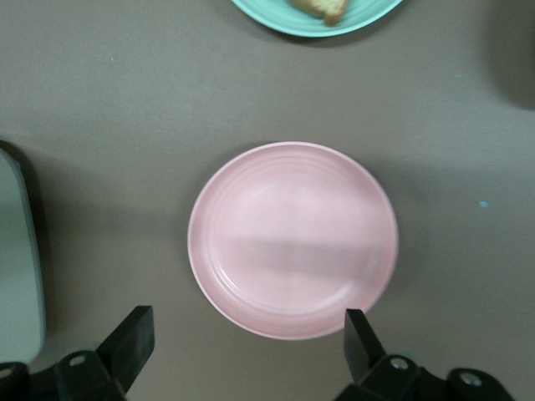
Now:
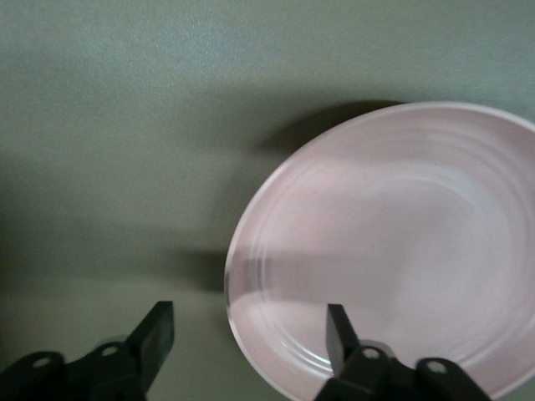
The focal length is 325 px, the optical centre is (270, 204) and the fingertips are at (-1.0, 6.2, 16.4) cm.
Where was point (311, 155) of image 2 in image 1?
[232, 170]
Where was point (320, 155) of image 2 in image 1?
[239, 170]
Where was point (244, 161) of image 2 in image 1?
[201, 172]
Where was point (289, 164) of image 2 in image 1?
[218, 175]
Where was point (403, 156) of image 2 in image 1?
[288, 171]
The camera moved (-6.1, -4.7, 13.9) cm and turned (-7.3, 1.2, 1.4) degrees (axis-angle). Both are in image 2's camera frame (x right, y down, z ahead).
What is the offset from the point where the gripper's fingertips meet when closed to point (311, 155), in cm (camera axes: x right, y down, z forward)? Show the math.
Match in image 1: (232, 170)
Lens distortion: small
Corrected for the turn = (232, 170) rotated by (7.3, -1.2, -1.4) degrees = (223, 128)
Shift in x = 223 - 311 = -88 px
Pixels from centre = 223 - 270 = -47 px
Depth = (focal length · move right - pixels from centre · move ahead) / shift = (325 · (-6.1) - (-47) · 13.9) / (-88) = (-1982.5 - (-653.3)) / (-88) = -1329.2 / (-88) = 15.1 cm
Right of the camera = (x - centre x) · depth / focal length = (311 - 270) · 15.1 / 325 = 1.9 cm
Down from the camera = (y - centre y) · depth / focal length = (155 - 204) · 15.1 / 325 = -2.3 cm
Offset = (right, down, depth) - fingertips = (1.9, -2.3, 15.1) - (-1.0, 6.2, 16.4) = (2.9, -8.5, -1.3) cm
If I closed now, would that point be between the fingertips? no
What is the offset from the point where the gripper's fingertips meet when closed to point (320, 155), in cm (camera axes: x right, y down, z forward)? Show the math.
Match in image 1: (239, 170)
Lens distortion: small
Corrected for the turn = (239, 170) rotated by (7.3, -1.2, -1.4) degrees = (230, 128)
Shift in x = 230 - 320 = -90 px
Pixels from centre = 230 - 270 = -40 px
Depth = (focal length · move right - pixels from centre · move ahead) / shift = (325 · (-6.1) - (-40) · 13.9) / (-90) = (-1982.5 - (-556)) / (-90) = -1426.5 / (-90) = 15.8 cm
Right of the camera = (x - centre x) · depth / focal length = (320 - 270) · 15.8 / 325 = 2.4 cm
Down from the camera = (y - centre y) · depth / focal length = (155 - 204) · 15.8 / 325 = -2.4 cm
Offset = (right, down, depth) - fingertips = (2.4, -2.4, 15.8) - (-1.0, 6.2, 16.4) = (3.4, -8.6, -0.6) cm
If I closed now, would that point be between the fingertips? no
